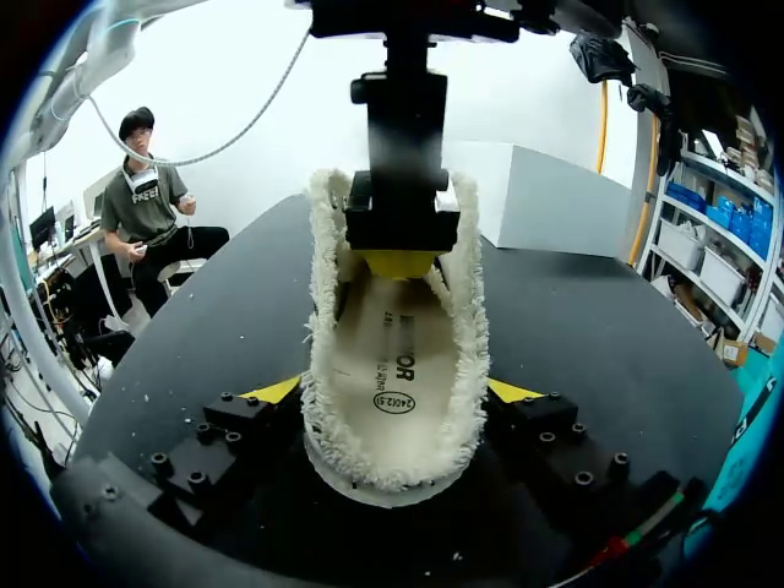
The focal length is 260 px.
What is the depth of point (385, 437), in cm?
8.5
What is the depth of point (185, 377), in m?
0.118
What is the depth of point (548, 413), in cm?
6.4
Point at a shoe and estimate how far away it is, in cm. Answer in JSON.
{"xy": [396, 380], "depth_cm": 11.1}
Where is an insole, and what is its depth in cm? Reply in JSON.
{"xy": [396, 354], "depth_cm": 12.4}
